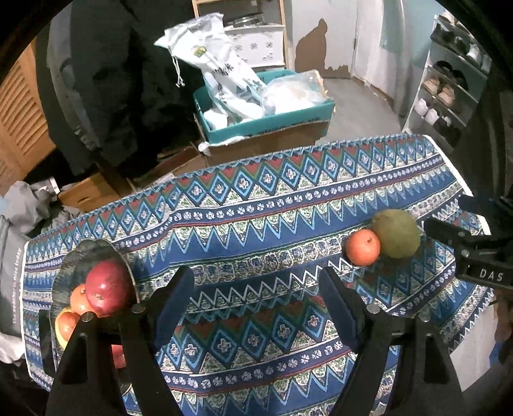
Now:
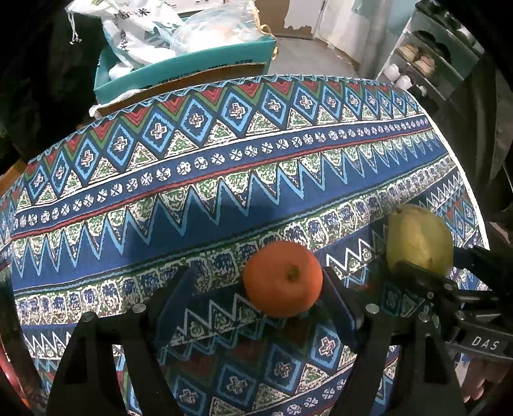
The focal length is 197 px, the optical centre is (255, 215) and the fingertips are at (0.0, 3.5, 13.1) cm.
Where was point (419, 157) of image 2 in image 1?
[434, 186]
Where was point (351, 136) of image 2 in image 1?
[390, 178]
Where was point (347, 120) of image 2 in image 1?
[387, 168]
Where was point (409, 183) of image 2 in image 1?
[426, 204]
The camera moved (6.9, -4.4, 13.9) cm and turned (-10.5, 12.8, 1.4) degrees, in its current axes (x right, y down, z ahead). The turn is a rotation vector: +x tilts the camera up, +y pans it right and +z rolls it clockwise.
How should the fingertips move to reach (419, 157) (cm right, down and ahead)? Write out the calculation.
In image 1: (434, 186)
Lens distortion: too large to triangulate
Depth by eye ~ 18.9 cm
Right of the camera ~ 22.3 cm
Down from the camera ~ -8.0 cm
From the fingertips = (right, down, depth) - fingertips = (22.3, -8.0, 18.9) - (0.0, 3.5, 13.1) = (22.3, -11.5, 5.8) cm
Between the fingers? no
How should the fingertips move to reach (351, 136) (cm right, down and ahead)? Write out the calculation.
In image 1: (390, 178)
Lens distortion: too large to triangulate
Depth by eye ~ 18.0 cm
Right of the camera ~ 10.3 cm
Down from the camera ~ -8.4 cm
From the fingertips = (right, down, depth) - fingertips = (10.3, -8.4, 18.0) - (0.0, 3.5, 13.1) = (10.3, -11.9, 4.9) cm
Between the fingers? no
